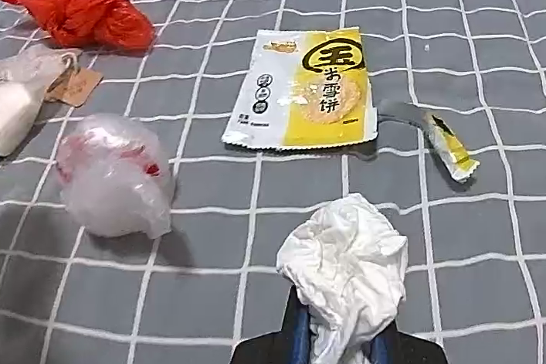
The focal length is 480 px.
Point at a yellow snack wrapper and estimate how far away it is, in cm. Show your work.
Pixel: (313, 89)
Edge pixels: (239, 92), (371, 88)
Size in the image = √((371 - 239)² + (92 - 88)²) = 132 px
Real size ≈ 8.4 cm
Depth = focal length × real size / size in the image = 480 × 8.4 / 132 = 30.5 cm
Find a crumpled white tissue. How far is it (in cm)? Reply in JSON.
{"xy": [347, 282], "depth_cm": 10.1}
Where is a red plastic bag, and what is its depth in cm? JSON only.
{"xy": [77, 8], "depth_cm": 30.7}
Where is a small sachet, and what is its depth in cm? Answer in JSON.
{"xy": [444, 143], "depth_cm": 25.3}
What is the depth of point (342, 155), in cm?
26.9
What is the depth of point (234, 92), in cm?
30.3
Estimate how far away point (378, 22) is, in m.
0.350
